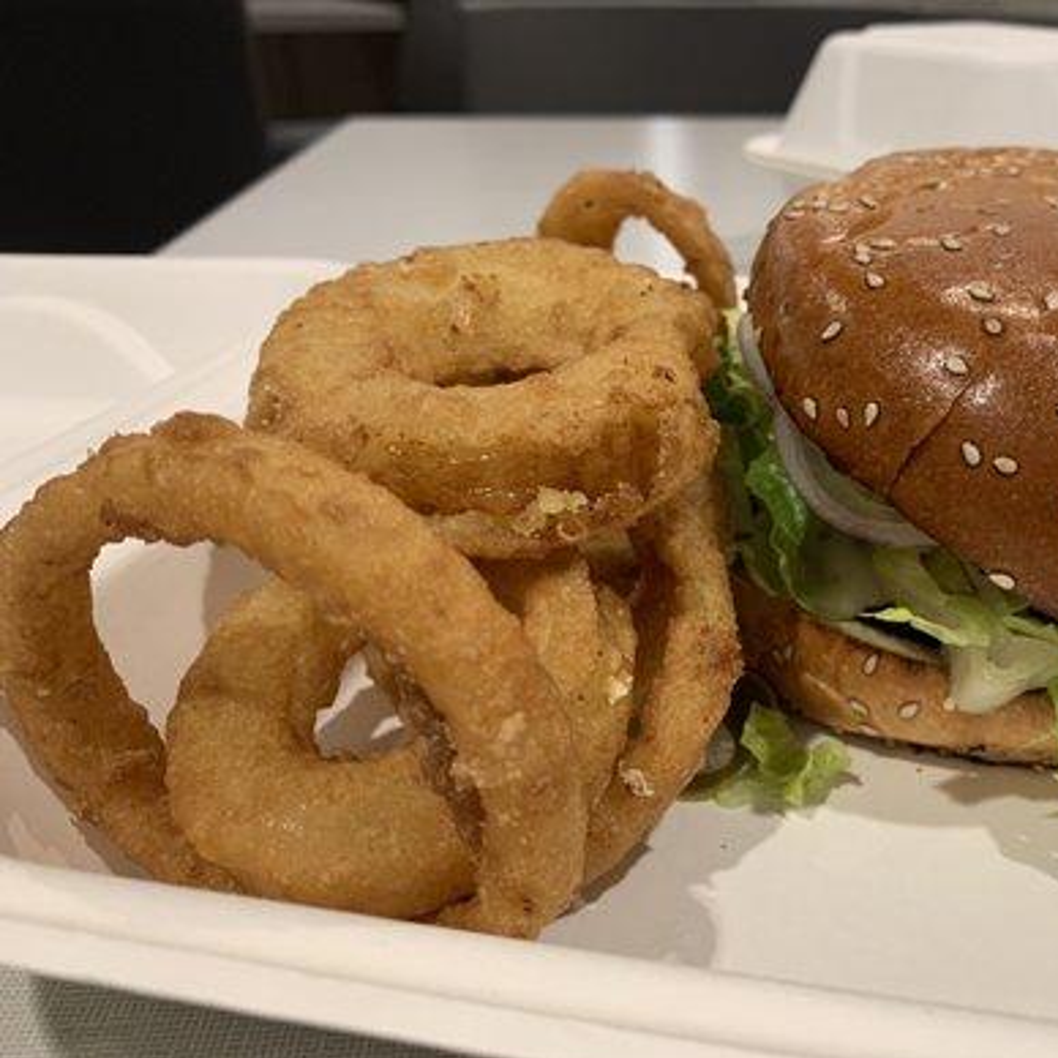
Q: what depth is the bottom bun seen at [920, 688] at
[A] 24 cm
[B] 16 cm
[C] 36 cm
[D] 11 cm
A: C
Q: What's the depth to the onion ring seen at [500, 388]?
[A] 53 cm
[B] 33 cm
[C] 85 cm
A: B
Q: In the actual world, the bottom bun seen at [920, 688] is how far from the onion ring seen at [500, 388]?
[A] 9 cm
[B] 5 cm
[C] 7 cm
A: A
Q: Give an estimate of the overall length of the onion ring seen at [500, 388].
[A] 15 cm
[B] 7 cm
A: B
